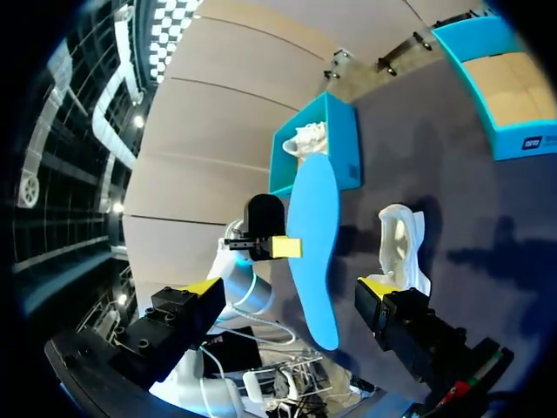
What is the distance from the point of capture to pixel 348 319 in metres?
0.506

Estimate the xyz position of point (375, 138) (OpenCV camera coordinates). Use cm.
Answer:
(26.0, -23.4, 48.7)

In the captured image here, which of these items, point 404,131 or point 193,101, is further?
point 193,101

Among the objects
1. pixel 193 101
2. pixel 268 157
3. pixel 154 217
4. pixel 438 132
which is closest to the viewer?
pixel 438 132

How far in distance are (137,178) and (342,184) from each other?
67.46 inches

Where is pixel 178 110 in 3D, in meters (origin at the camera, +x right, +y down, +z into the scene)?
(-1.113, -1.032, 1.353)

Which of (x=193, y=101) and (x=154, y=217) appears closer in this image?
(x=154, y=217)

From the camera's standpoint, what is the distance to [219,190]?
168.8 centimetres

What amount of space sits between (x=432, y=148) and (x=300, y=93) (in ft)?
6.615

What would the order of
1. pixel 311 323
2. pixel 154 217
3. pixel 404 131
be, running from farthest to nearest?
pixel 154 217 > pixel 404 131 > pixel 311 323

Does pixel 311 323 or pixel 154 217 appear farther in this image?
pixel 154 217

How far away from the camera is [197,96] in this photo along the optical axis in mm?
1390

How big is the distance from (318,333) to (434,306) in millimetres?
311

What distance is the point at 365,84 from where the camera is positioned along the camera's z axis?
4.510 ft

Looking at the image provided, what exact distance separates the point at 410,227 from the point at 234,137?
1849 millimetres

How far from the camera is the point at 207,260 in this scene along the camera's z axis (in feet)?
5.439

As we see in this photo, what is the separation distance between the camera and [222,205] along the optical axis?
1.660 metres

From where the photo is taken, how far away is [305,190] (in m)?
0.211

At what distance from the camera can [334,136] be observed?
0.482m

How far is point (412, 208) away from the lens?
1.258 ft

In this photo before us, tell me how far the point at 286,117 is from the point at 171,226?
1682 mm

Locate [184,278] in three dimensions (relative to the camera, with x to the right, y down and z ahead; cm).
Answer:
(-110.9, 67.0, 160.4)

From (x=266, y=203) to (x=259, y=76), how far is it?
1.973m
